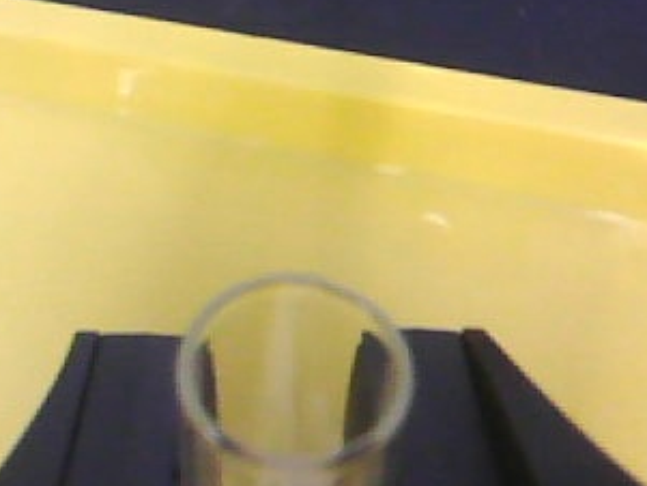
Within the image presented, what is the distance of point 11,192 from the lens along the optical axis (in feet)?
1.120

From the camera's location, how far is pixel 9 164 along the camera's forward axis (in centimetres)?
34.5

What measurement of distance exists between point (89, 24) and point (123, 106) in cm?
2.8

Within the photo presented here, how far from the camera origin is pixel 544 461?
87 mm

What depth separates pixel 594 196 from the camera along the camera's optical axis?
1.004 ft

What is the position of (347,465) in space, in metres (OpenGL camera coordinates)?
(0.002, -0.019, -0.093)

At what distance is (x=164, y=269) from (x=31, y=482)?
0.789 ft

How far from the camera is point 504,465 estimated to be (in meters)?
0.091

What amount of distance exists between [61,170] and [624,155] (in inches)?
6.84

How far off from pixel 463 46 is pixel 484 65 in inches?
0.40

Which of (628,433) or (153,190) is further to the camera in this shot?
(153,190)

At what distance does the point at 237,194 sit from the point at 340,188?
0.107 feet

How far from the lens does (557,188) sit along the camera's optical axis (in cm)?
30.8

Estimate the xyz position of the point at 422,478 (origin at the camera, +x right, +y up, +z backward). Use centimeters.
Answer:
(0.8, -1.9, -9.1)

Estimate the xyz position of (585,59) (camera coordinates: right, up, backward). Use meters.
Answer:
(0.082, 0.058, -0.334)

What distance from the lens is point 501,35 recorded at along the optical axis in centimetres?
34.0

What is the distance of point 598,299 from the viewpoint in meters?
0.305

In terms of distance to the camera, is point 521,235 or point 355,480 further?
point 521,235

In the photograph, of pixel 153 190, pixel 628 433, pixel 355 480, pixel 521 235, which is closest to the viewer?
pixel 355 480

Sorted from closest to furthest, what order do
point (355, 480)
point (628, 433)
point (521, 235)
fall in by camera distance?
point (355, 480) < point (628, 433) < point (521, 235)

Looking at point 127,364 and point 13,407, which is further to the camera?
point 13,407

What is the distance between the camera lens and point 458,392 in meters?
0.100

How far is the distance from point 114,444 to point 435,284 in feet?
0.742
